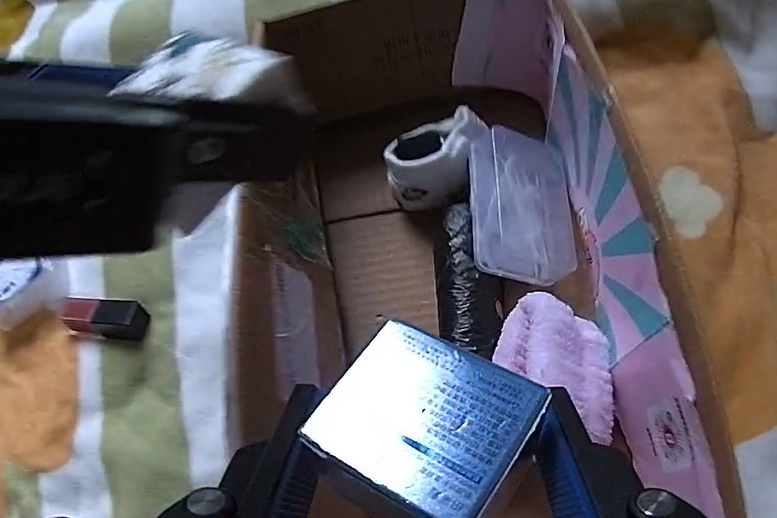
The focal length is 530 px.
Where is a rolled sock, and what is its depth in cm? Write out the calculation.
Position in the image: (430, 160)
Opposite edges: (423, 125), (459, 200)
Size in pixels = √((459 - 423)² + (200 - 125)²) = 83 px
Physical size ≈ 4.9 cm
Depth = focal length × physical size / size in pixels = 530 × 4.9 / 83 = 31.3 cm
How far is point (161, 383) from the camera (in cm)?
30.7
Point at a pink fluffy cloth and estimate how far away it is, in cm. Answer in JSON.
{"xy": [559, 358], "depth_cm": 21.9}
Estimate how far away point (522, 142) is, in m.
0.305
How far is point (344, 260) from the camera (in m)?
0.313
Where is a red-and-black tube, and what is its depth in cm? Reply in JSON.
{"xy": [107, 316], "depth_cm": 31.4}
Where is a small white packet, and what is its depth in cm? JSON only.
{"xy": [11, 286], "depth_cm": 32.1}
